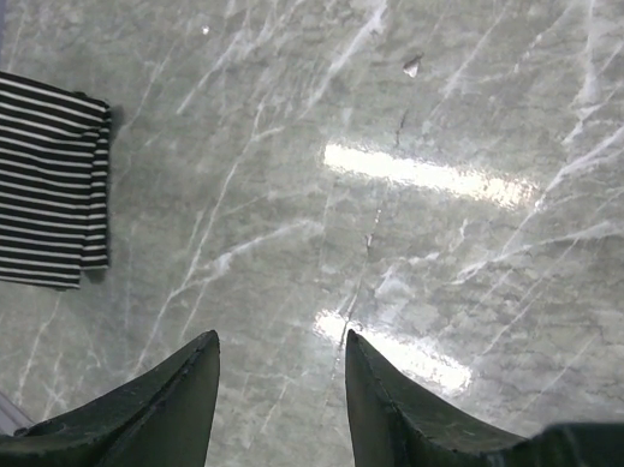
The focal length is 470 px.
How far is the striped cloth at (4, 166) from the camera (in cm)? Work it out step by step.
Physical size ≈ 17.7 cm
Edges: (3, 279), (6, 74)
Apparent size = sqrt((6 - 3)^2 + (279 - 74)^2) = 205 px
Depth = focal length * physical size / apparent size = 470 * 17.7 / 205 = 40.6 cm
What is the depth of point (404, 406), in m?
0.09
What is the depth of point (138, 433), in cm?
7.7
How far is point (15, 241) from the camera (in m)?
0.42
